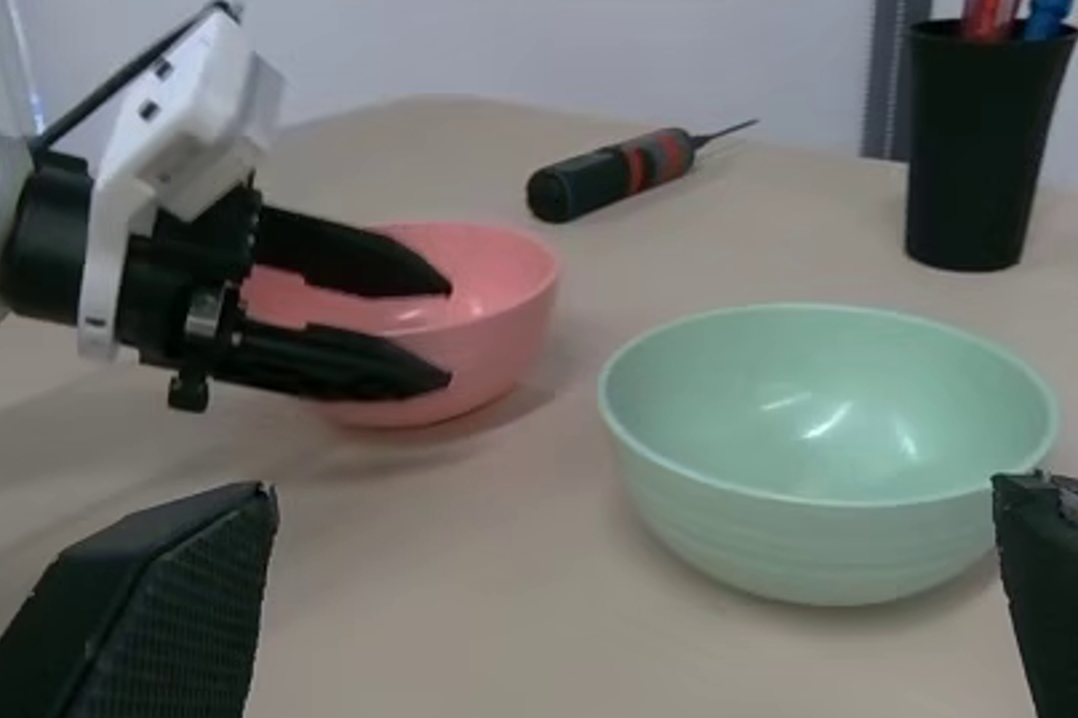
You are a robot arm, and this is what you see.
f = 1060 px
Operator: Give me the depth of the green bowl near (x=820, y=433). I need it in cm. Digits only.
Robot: 35.0
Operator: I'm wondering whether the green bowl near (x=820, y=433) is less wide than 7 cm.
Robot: no
